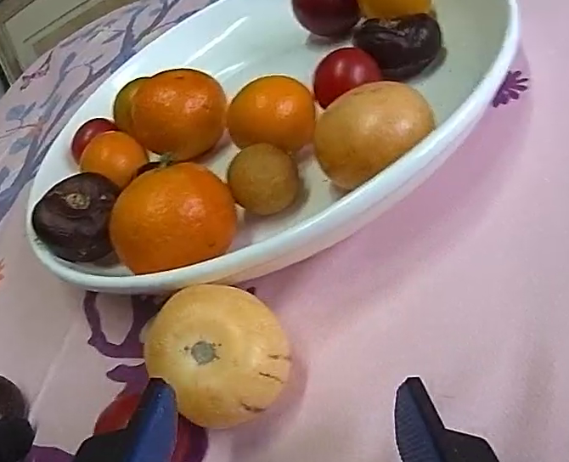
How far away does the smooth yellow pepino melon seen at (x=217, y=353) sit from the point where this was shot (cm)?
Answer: Approx. 13.8 cm
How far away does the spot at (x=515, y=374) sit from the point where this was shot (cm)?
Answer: Approx. 12.8 cm
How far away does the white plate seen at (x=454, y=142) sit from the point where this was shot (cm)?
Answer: Approx. 15.4 cm
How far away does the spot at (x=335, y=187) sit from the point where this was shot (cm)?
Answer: Approx. 19.7 cm
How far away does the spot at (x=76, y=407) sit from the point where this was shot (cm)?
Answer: Approx. 19.0 cm
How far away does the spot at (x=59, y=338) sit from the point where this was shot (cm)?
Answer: Approx. 22.4 cm
